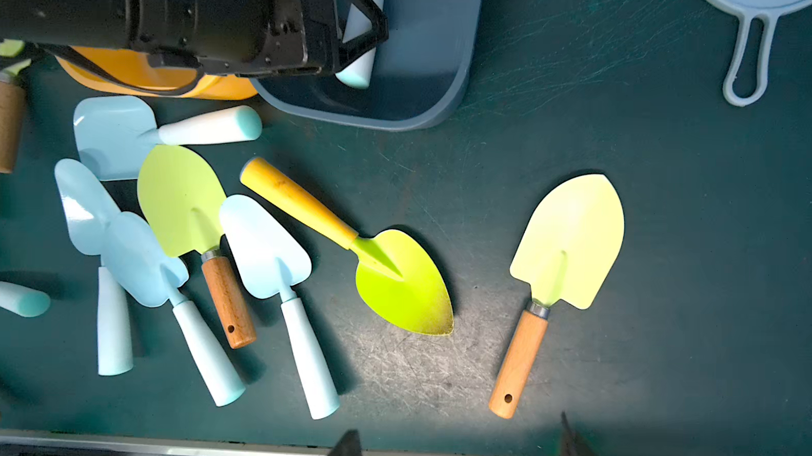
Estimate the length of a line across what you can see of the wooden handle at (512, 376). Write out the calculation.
True size ≈ 8.2 cm
Endpoints: (498, 415), (536, 315)
Size in the image = √((536 - 498)² + (415 - 315)²) = 107 px
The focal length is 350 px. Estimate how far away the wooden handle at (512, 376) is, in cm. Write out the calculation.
Depth = focal length × true size / size in the image = 350 × 8.2 / 107 = 26.8 cm
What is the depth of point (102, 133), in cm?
32.8
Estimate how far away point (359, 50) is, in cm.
23.6
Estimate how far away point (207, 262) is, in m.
0.319
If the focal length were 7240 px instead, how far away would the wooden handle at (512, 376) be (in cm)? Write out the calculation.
Depth = focal length × true size / size in the image = 7240 × 8.2 / 107 = 554.8 cm
